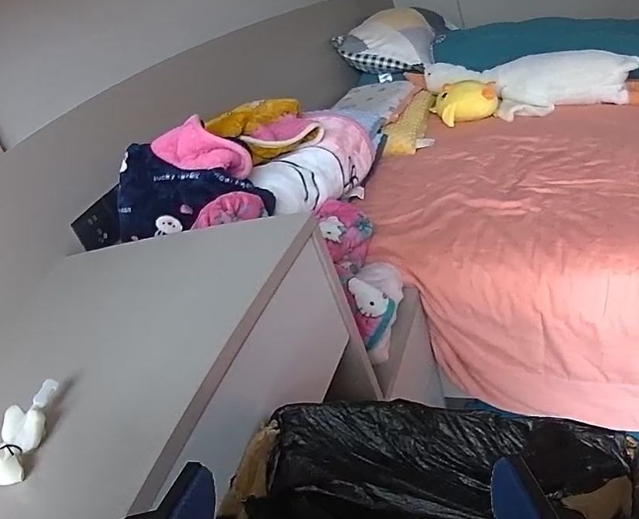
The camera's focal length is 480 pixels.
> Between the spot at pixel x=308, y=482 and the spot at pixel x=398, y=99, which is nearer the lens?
the spot at pixel x=308, y=482
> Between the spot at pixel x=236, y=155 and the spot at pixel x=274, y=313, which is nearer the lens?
the spot at pixel x=274, y=313
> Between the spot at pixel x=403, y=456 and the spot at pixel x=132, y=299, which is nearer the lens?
the spot at pixel x=403, y=456
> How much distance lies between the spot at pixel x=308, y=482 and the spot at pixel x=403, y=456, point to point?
4.3 in
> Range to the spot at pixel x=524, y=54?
59.8 in
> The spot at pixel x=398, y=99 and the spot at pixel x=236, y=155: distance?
36.4 in
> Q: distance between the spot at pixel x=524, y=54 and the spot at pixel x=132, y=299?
63.0 in
